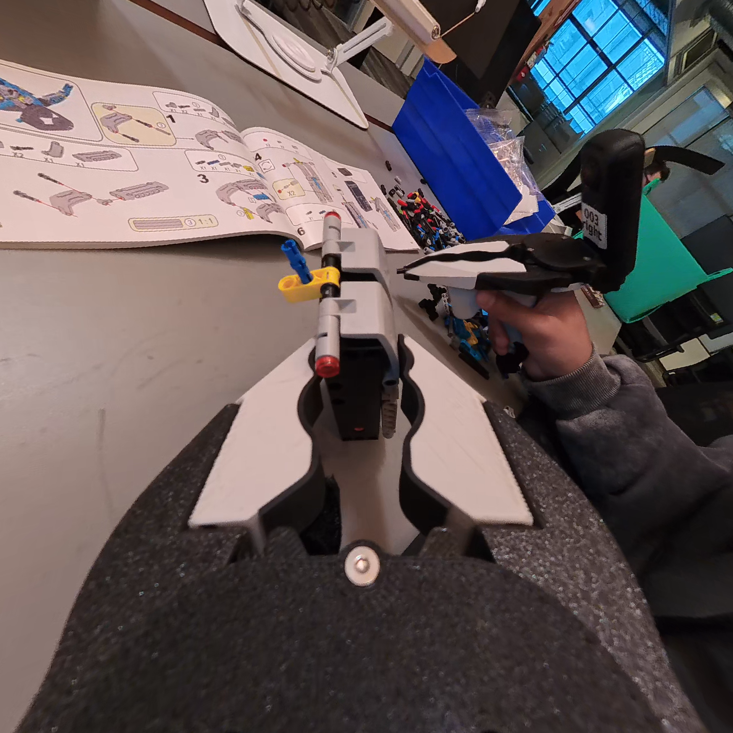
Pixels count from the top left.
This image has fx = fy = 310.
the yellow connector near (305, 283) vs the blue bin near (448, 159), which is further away the blue bin
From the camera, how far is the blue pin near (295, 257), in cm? 10.6 centimetres
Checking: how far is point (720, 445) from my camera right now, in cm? 30.4 centimetres
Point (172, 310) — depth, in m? 0.170 metres
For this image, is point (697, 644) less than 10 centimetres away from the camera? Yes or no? no
